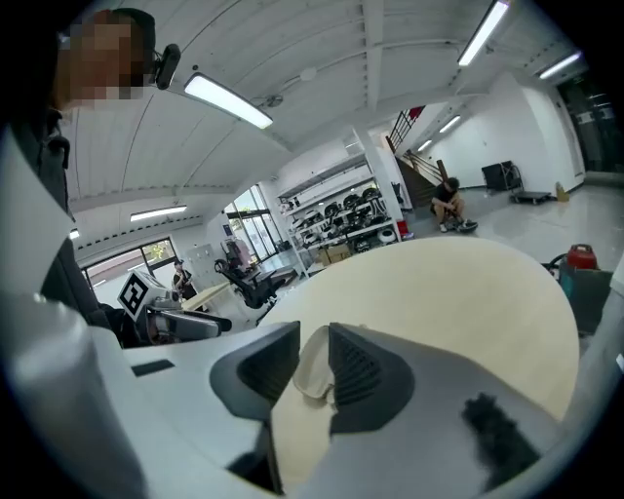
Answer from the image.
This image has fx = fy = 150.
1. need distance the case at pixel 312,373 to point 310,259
Estimated: 3505 millimeters.
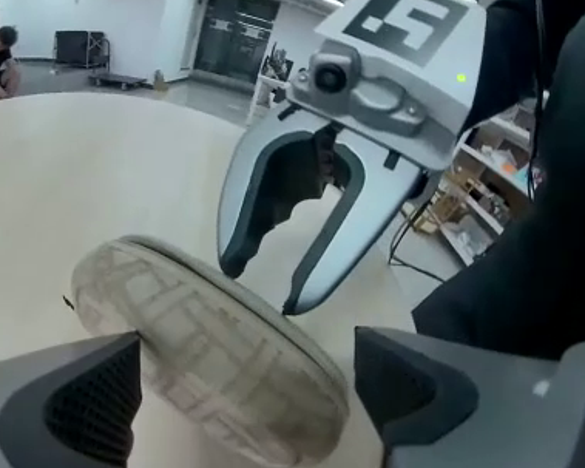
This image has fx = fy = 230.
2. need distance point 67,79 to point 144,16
Estimated: 1796 millimeters.
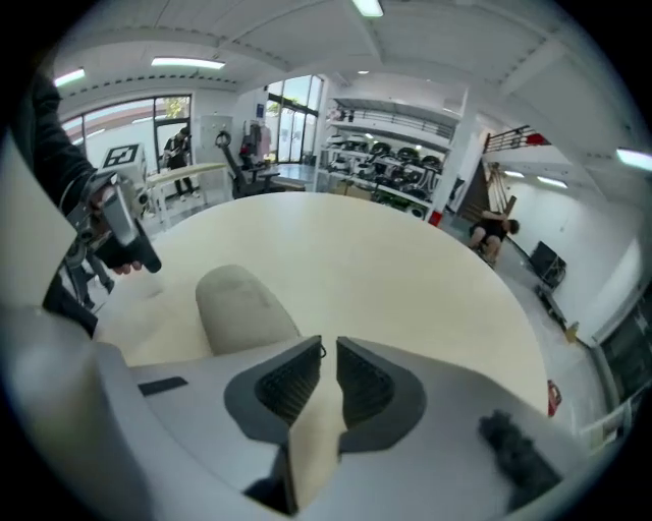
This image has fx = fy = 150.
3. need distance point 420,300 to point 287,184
Estimated: 3615 millimeters.
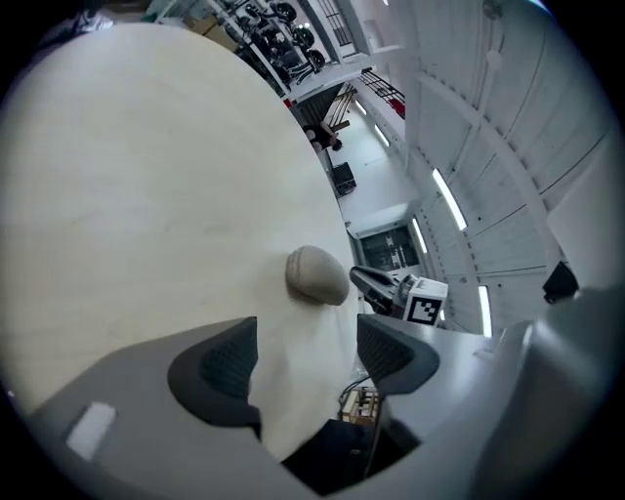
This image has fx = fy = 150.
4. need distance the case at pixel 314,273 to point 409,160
Estimated: 5206 millimeters.
